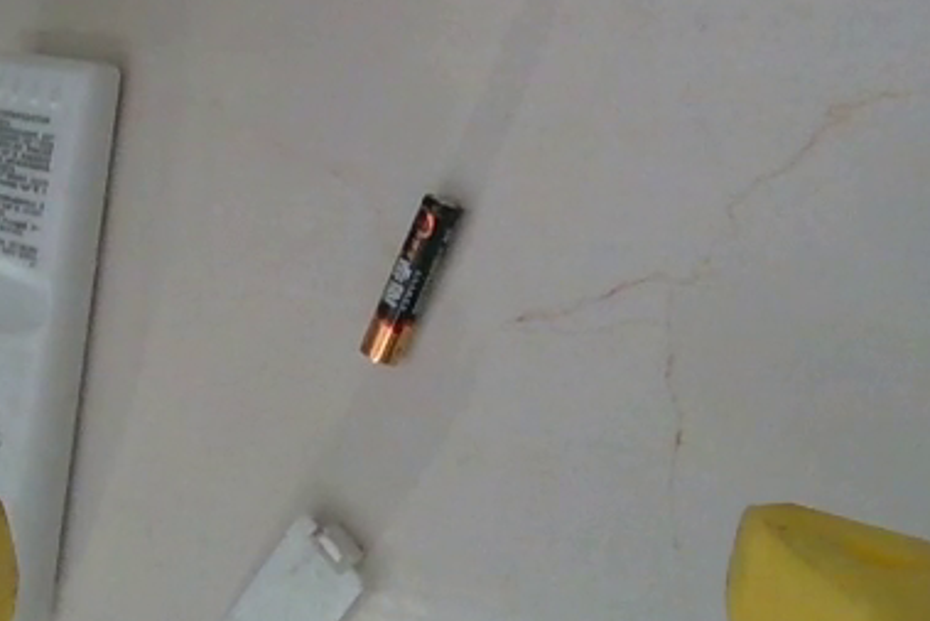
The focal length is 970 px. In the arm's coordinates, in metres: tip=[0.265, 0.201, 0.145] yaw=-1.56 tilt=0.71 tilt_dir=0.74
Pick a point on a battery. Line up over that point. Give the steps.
Battery: pixel (388, 337)
Going straight down, the gripper lands at: (674, 380)
Gap right in the image ≈ -0.066 m
Gap up in the image ≈ 0.007 m
Image right, in the arm's axes = (cos(yaw), sin(yaw)) = (cos(-1.56), sin(-1.56)) = (0.011, -1.000)
Image up, in the arm's axes = (-sin(yaw), cos(yaw)) = (1.000, 0.011)
Move = gap right * image right + gap up * image up = -0.066 * (0.011, -1.000) + 0.007 * (1.000, 0.011) = (0.006, 0.066) m
Target = tip + move = (0.265, 0.201) + (0.006, 0.066) = (0.271, 0.267) m
Distance to move = sqrt(0.006^2 + 0.066^2) = 0.066 m
Lined up before the move (within 0.02 m)? 0.066 >= 0.02, so no
